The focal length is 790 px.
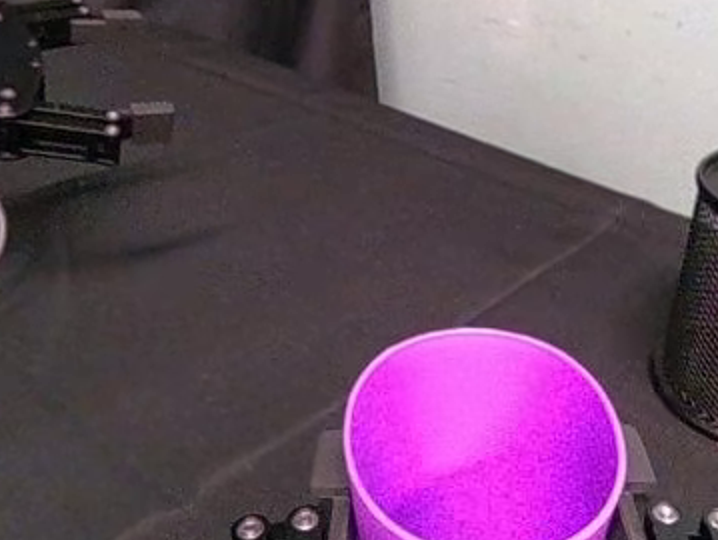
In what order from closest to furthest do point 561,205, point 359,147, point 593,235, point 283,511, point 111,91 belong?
point 283,511 < point 593,235 < point 561,205 < point 359,147 < point 111,91

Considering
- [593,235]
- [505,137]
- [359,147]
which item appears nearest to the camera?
[593,235]

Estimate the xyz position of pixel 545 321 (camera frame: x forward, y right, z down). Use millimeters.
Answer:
(382, 91, 25)

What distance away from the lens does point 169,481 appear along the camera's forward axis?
30.0 centimetres

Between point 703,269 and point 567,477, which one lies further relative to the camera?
point 703,269

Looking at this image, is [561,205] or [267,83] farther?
[267,83]

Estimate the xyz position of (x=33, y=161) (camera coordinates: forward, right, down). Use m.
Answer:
(0.544, -0.219, -0.074)

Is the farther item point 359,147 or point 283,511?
point 359,147

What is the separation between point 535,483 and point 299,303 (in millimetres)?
238

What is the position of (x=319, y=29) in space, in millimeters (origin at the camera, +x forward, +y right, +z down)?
(947, -48, -295)

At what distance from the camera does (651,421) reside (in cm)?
32.1

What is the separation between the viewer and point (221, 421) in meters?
0.326

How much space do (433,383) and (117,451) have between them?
7.30 inches

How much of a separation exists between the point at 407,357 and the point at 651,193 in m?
0.700

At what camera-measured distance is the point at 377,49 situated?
103.7 cm

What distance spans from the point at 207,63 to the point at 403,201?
32.9cm

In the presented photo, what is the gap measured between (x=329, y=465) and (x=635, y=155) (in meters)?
0.715

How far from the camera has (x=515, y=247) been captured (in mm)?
443

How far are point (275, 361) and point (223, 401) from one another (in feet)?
0.104

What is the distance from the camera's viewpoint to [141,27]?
0.839 metres

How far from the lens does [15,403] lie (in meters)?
0.337

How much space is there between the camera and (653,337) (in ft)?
1.214

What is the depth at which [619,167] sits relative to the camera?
811mm
